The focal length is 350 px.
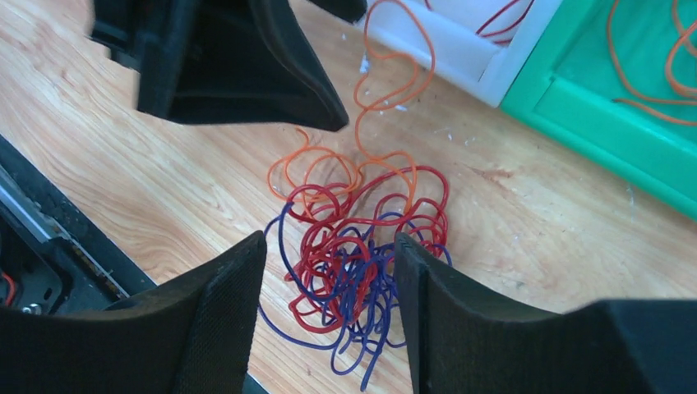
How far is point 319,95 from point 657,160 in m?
0.157

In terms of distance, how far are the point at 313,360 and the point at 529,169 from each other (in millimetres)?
183

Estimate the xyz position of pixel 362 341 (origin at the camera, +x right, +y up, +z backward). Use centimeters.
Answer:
(1.1, -9.3, -22.5)

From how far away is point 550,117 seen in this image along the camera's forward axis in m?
0.178

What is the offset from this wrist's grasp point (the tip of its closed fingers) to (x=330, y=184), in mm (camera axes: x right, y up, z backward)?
(-5, 27, -95)

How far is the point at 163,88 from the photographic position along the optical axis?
0.111 m

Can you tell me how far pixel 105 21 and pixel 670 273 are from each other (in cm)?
27.7

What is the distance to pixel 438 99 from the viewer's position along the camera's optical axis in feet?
0.759

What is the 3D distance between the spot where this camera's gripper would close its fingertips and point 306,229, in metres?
0.098

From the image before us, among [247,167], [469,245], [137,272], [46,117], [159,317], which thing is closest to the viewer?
[159,317]

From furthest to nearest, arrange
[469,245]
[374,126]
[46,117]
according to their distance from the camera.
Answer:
[46,117] > [374,126] > [469,245]

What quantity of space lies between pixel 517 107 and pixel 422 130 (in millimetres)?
62

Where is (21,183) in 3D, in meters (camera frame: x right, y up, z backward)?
(-0.320, 0.011, -0.345)

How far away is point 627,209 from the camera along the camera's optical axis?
19.4 centimetres

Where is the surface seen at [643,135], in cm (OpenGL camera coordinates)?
(13.5, 2.7, -15.9)

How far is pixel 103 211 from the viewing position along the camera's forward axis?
0.985 ft

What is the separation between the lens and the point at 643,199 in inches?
7.59

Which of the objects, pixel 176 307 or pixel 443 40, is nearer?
pixel 176 307

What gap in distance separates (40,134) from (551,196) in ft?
1.429

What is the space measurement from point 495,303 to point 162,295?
0.243 feet

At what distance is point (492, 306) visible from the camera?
72 millimetres

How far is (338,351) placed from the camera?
23.0cm

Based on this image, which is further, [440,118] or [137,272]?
[137,272]

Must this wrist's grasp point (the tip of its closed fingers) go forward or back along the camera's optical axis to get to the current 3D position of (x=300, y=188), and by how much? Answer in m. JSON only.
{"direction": "forward", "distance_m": 0.097}

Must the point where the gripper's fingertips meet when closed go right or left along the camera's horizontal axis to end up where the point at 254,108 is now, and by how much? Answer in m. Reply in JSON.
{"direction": "left", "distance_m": 0.032}

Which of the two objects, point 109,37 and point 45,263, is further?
point 45,263

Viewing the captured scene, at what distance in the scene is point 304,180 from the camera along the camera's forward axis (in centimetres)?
25.0
